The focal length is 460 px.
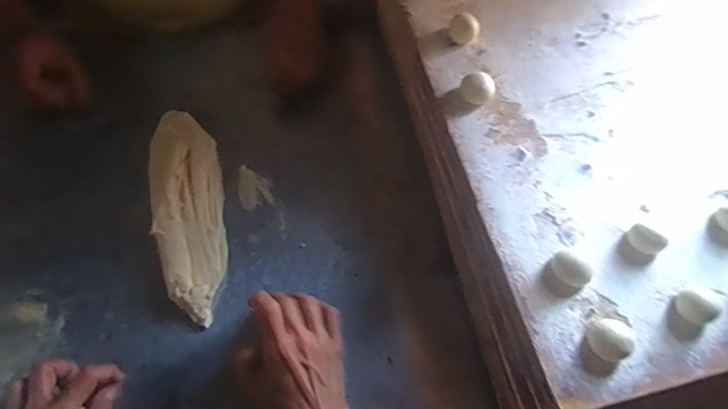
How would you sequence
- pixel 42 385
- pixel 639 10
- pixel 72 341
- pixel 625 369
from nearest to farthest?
pixel 625 369
pixel 42 385
pixel 72 341
pixel 639 10

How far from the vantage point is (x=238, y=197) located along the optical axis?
0.543 metres

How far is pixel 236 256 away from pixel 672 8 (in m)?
0.585

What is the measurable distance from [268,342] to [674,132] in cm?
45.4

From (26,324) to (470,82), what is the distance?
0.526 m

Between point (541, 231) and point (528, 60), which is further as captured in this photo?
point (528, 60)

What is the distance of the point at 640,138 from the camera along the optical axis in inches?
18.52

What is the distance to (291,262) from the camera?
51.4 centimetres

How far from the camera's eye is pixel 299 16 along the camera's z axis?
0.628m

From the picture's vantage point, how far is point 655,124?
1.568 ft

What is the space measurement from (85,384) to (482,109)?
0.462 m

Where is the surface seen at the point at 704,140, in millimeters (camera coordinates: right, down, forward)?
(349, -66, 473)

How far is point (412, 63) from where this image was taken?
53.5 cm

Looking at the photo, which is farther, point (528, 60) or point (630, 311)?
point (528, 60)

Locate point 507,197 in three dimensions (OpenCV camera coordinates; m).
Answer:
(0.137, -0.007, 0.442)

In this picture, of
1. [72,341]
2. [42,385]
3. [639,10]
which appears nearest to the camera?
[42,385]

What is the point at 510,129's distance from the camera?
0.476 m

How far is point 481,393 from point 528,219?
0.174 metres

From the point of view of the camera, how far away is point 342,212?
0.540m

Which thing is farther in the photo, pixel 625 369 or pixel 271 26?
pixel 271 26

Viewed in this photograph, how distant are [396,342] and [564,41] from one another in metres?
0.386

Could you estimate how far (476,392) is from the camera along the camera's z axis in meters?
0.448

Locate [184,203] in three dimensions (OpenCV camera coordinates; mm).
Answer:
(-202, -1, 522)
